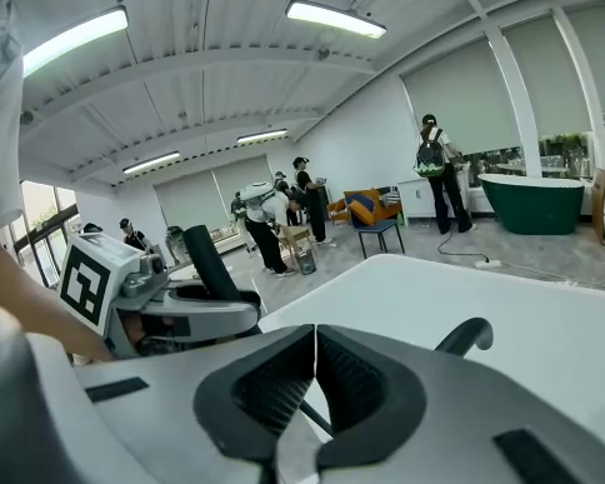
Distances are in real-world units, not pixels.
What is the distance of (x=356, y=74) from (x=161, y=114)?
3.12m

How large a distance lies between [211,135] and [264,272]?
2.87 metres

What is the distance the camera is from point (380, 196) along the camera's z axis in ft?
9.50

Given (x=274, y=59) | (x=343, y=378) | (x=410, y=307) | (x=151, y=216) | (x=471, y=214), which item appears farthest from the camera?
(x=151, y=216)

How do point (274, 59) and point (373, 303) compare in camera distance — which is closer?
point (373, 303)

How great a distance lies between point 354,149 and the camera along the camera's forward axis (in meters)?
3.49

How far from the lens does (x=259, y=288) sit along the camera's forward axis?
2381mm

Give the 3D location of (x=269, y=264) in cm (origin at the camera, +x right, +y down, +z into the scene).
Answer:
(-44.5, 30.3, 253.1)

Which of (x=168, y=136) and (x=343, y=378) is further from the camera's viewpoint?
(x=168, y=136)

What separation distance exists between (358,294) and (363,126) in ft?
11.22

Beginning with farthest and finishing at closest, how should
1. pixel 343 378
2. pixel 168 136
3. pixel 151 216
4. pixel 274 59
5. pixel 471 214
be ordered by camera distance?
1. pixel 151 216
2. pixel 168 136
3. pixel 471 214
4. pixel 274 59
5. pixel 343 378

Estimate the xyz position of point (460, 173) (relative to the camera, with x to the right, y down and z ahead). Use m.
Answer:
(1.958, -0.842, 1.806)

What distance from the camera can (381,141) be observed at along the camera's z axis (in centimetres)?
292.7

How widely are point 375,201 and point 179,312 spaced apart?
312.4 centimetres

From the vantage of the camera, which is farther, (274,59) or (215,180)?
(215,180)

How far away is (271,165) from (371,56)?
3.20 m

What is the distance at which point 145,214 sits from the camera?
149.85 inches

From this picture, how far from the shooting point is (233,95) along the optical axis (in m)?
2.31

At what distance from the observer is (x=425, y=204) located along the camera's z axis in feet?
7.49

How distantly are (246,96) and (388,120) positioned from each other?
2351mm

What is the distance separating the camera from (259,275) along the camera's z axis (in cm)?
276.6

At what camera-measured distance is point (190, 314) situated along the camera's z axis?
0.499 ft

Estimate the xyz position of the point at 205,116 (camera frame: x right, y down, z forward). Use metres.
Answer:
(-1.641, -2.030, 2.607)
